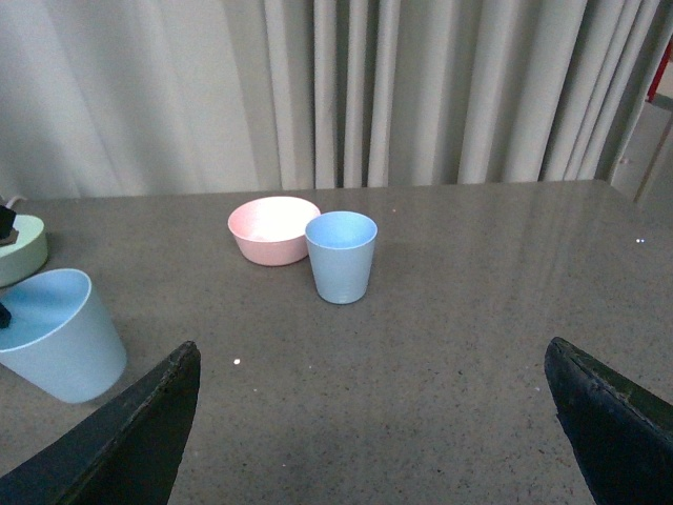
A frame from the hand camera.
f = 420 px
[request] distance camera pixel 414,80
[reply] 63.7 cm.
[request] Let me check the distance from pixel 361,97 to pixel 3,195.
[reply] 64.0 cm.
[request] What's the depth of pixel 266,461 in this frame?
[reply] 31.6 cm.
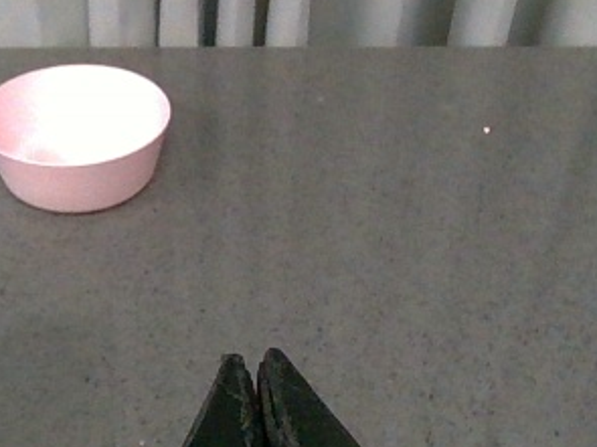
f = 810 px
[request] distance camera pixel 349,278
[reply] 45.5 cm.
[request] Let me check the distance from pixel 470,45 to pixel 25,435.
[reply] 51.3 cm.
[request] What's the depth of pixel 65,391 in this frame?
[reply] 37.2 cm.
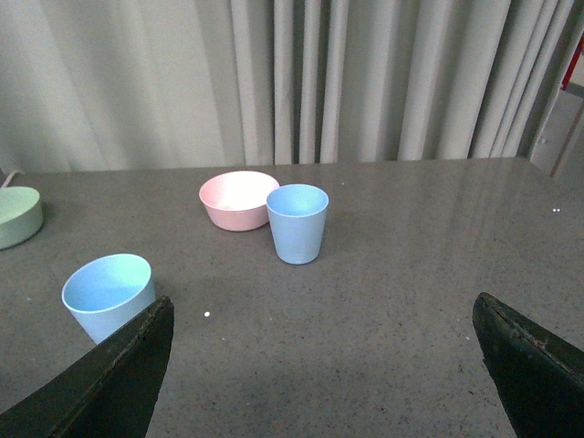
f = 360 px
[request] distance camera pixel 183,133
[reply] 69.0 cm.
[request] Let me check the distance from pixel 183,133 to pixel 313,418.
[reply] 55.8 cm.
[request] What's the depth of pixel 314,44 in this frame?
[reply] 58.5 cm.
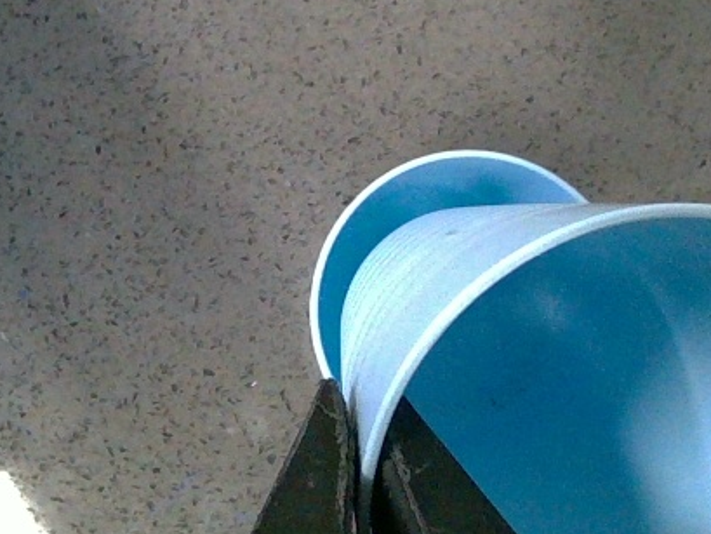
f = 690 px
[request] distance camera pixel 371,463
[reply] 8.3 cm.
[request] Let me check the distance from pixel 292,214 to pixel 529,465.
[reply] 12.4 cm.
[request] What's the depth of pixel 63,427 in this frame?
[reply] 23.1 cm.
